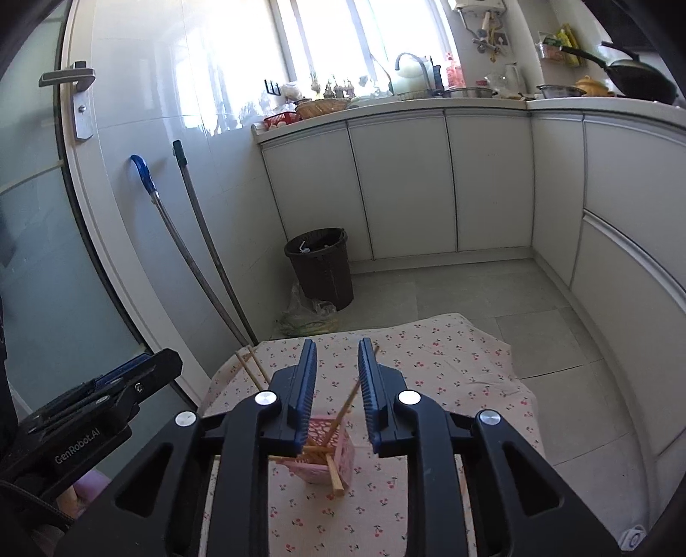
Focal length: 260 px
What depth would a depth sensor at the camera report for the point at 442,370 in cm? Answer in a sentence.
Relative to the camera, the point at 442,370 sits at a depth of 43.5 centimetres.
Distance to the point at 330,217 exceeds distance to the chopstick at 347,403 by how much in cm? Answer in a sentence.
From the camera, the point at 330,217 is more distant than the chopstick at 347,403 by 89.4 centimetres.
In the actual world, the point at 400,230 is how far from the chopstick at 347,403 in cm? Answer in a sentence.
In the real scene, the point at 400,230 and the chopstick at 347,403 are separated by 98.5 centimetres, point to point.
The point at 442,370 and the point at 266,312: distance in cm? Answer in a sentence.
The 3D distance between the point at 442,370 and the point at 266,312 comes to 78.2 centimetres.
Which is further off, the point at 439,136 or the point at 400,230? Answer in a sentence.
Between the point at 400,230 and the point at 439,136, the one that lies farther from the camera is the point at 400,230.
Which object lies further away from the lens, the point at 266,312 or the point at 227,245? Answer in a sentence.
Of the point at 266,312 and the point at 227,245, the camera is farther from the point at 266,312.
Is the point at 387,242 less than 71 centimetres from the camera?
No.
